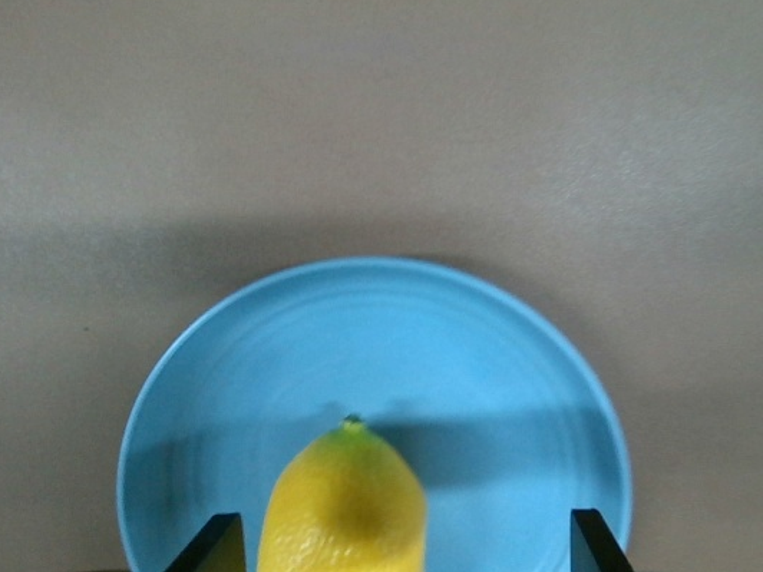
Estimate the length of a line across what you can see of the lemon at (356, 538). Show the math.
True span ≈ 5.5 cm
Endpoints: (261, 535), (425, 541)
Span in the image = √((425 - 261)² + (541 - 535)²) = 164 px
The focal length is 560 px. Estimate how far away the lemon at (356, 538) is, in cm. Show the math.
Depth = focal length · true span / span in the image = 560 · 5.5 / 164 = 18.8 cm
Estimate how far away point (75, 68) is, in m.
0.211
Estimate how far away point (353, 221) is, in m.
0.220
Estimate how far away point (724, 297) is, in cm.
22.7
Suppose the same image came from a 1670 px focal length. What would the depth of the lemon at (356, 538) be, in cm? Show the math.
Depth = focal length · true span / span in the image = 1670 · 5.5 / 164 = 56.0 cm
